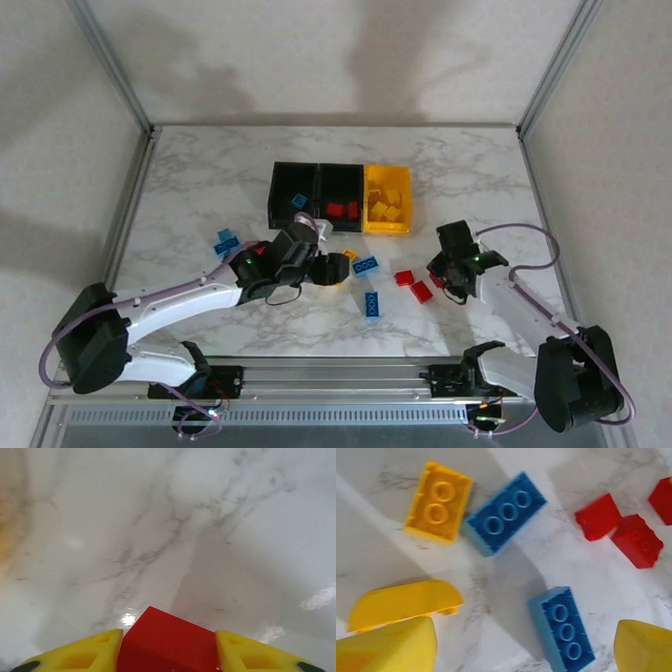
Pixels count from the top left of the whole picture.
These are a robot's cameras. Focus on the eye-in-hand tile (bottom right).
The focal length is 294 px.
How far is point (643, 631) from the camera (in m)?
0.080
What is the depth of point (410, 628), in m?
0.081
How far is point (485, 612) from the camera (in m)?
0.219
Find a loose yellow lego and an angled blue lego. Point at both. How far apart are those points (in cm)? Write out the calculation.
Loose yellow lego: pixel (438, 502), depth: about 19.2 cm
Angled blue lego: pixel (504, 512), depth: about 21.7 cm
Difference in the image plane: about 4.3 cm
Depth difference = 21.7 - 19.2 = 2.5 cm
Distance = sqrt(difference in the image plane^2 + depth difference^2) = sqrt(4.3^2 + 2.5^2) = 5.0 cm
